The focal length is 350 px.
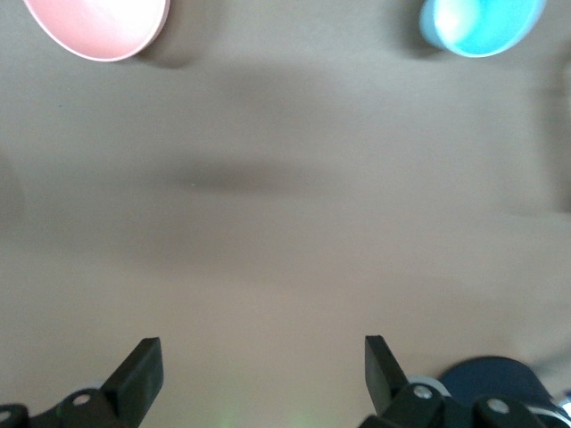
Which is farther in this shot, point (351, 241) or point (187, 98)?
point (351, 241)

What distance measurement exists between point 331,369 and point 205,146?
385 millimetres

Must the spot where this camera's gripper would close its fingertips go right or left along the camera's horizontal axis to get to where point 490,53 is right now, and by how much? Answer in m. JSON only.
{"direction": "right", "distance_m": 0.172}

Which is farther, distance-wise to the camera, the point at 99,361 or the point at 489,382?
the point at 99,361

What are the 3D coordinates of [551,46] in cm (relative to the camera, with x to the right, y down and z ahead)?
(25.9, -16.5, 33.6)

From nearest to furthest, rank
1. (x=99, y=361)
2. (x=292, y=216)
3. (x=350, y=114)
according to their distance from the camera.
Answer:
(x=350, y=114) → (x=292, y=216) → (x=99, y=361)

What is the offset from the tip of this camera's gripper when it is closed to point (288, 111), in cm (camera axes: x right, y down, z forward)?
(1.2, -17.6, 22.0)

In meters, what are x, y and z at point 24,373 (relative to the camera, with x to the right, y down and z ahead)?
(-0.468, 0.281, 0.609)

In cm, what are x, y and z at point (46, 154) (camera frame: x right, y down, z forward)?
(-30.4, -7.7, 43.1)

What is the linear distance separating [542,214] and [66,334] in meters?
0.710

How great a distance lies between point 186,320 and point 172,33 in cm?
38.8

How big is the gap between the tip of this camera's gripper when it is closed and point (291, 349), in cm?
39.3

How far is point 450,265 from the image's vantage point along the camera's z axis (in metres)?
0.445

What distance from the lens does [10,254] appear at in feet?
1.647

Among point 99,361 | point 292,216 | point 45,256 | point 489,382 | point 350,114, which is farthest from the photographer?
point 99,361

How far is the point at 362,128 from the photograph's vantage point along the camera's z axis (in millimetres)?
384

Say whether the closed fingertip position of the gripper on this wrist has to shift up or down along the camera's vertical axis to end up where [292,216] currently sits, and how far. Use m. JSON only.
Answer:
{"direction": "up", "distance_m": 0.059}

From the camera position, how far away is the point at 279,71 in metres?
0.367

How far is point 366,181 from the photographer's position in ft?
1.342

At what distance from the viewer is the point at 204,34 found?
35.9 centimetres

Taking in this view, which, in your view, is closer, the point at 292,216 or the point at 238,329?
the point at 292,216

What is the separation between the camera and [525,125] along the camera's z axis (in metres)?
0.367

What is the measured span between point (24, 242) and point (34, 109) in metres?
0.199

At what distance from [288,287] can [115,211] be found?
0.833ft

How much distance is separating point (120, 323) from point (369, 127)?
0.468 meters

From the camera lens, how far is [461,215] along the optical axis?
0.415 m

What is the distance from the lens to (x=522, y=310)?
46.4cm
